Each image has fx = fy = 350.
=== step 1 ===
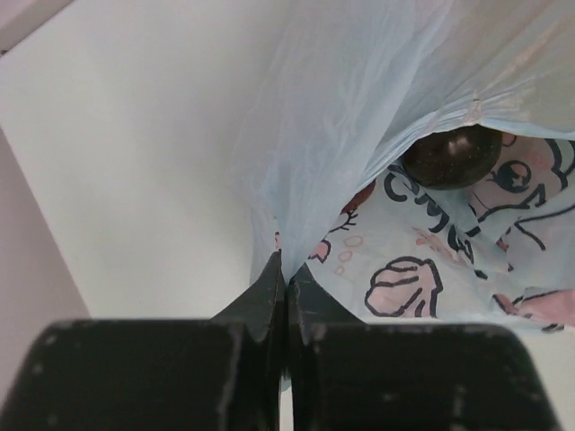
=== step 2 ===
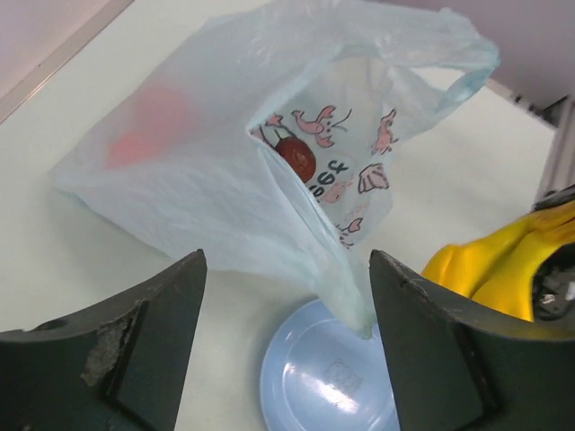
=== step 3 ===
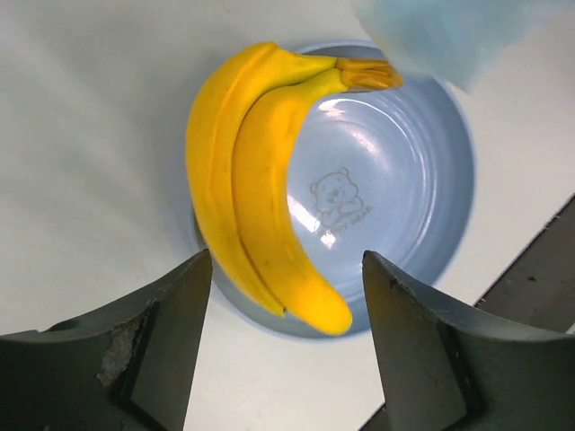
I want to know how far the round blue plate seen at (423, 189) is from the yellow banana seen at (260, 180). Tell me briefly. Roughly 15.9 cm.
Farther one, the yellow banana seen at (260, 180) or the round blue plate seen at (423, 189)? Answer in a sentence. The round blue plate is farther.
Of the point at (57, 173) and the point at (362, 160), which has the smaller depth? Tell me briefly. Closer: the point at (57, 173)
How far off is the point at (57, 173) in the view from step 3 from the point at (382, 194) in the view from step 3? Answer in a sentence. I'd say 20.8 cm.
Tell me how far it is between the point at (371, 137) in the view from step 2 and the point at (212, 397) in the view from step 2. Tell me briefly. Around 40.6 cm.
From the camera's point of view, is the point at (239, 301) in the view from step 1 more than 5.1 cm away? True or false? True
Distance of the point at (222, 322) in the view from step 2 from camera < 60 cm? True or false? True
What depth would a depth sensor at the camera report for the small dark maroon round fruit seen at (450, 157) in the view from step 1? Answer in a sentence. The small dark maroon round fruit seen at (450, 157) in the view from step 1 sits about 21.7 cm away.
